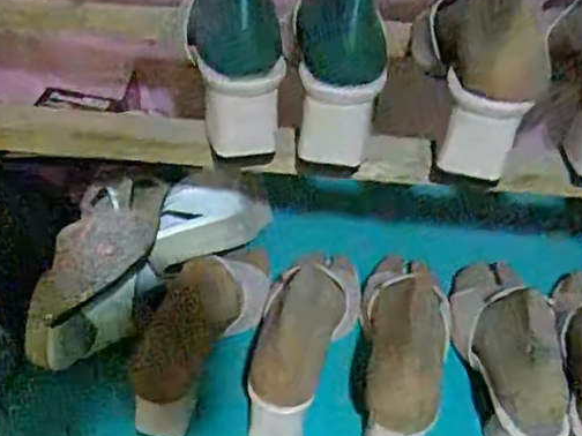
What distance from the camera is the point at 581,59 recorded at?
493mm

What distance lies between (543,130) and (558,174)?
1.30 inches

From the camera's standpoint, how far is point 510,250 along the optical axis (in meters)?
0.790

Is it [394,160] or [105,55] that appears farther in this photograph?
[105,55]

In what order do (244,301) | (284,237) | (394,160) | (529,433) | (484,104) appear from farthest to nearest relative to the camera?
(284,237)
(244,301)
(529,433)
(394,160)
(484,104)

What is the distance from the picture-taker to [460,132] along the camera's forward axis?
491mm

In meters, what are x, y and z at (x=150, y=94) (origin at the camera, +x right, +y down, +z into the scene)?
(-0.179, -0.158, 0.895)

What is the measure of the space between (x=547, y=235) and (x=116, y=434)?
49.5 centimetres

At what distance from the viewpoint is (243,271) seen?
68.6 cm

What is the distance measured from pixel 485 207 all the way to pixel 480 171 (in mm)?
299

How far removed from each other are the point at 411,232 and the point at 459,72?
323 mm

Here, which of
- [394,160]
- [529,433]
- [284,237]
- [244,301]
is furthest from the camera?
[284,237]

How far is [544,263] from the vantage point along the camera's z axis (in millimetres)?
783

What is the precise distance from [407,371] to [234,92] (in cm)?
25.3

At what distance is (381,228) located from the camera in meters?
0.798

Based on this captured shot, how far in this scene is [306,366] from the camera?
555 millimetres

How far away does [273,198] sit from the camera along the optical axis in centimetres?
76.3

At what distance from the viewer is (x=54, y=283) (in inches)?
23.53

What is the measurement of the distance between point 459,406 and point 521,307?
12.6 centimetres

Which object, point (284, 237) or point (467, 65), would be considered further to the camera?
point (284, 237)

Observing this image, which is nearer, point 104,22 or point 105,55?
point 104,22

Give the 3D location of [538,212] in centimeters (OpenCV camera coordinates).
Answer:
(26.4, -0.4, 78.3)

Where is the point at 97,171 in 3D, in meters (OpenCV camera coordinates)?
(-0.197, -0.048, 0.704)
